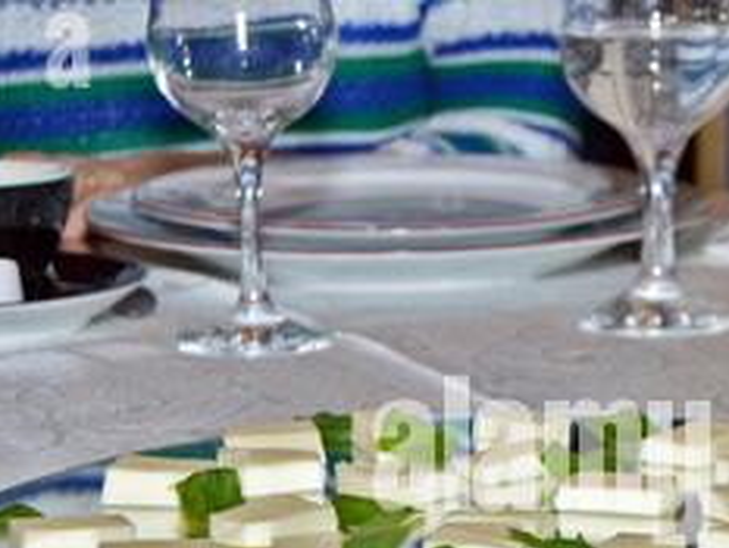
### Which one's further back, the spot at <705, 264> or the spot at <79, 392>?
The spot at <705, 264>

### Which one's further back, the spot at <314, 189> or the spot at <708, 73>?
The spot at <314, 189>

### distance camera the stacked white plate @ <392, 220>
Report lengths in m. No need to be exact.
About 1.6m

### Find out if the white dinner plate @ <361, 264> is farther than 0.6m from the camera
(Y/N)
Y

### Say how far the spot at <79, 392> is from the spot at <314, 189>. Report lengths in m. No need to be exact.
About 0.3m

